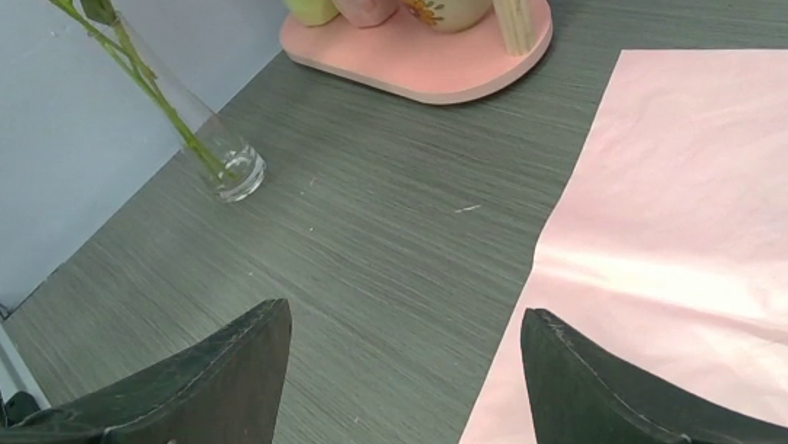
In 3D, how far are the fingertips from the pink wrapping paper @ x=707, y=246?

Roughly 32.6cm

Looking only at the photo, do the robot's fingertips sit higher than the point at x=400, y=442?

Yes

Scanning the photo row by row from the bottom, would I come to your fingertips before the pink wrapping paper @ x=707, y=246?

Yes

